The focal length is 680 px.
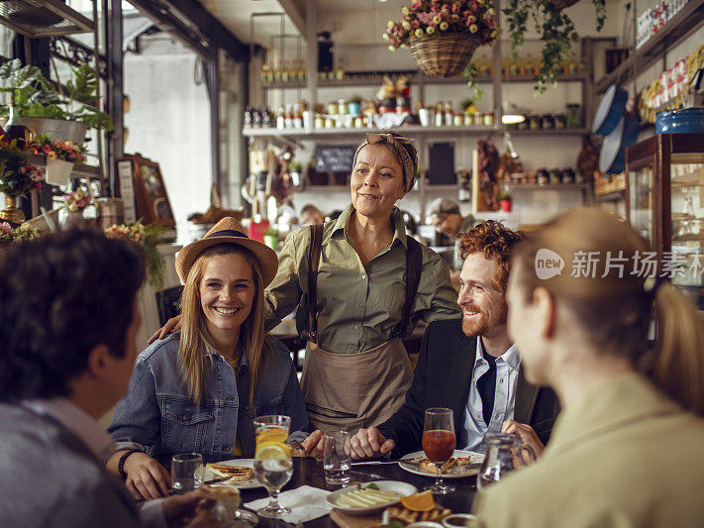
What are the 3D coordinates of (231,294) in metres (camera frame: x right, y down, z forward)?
(-0.39, 0.10, 2.20)

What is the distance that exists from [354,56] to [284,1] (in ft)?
6.63

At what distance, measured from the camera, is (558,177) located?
8.70 metres

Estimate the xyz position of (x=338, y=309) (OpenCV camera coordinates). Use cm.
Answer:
(-5, 18, 266)

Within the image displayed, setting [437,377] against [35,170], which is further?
[35,170]

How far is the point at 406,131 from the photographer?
7007 millimetres

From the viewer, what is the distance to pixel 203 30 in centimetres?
768

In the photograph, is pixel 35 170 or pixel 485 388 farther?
pixel 35 170

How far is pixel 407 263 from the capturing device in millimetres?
2699

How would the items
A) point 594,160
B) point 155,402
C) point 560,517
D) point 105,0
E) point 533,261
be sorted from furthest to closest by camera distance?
point 594,160, point 105,0, point 155,402, point 533,261, point 560,517

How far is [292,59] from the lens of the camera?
9454 millimetres

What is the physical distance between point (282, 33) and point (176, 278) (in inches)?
180

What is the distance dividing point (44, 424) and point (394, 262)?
6.04 ft

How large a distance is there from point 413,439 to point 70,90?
2.85 m

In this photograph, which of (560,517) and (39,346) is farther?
(39,346)

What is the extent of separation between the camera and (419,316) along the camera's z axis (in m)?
2.79

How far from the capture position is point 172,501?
4.38 ft

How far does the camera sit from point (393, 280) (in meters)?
2.67

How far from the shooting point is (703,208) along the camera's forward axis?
13.7 feet

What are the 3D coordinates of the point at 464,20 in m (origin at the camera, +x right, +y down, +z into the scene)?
(0.68, -1.46, 4.05)

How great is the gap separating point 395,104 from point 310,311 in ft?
17.1

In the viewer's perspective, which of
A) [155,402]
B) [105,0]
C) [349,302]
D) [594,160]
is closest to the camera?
[155,402]

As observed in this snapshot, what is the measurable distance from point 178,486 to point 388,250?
1361 millimetres
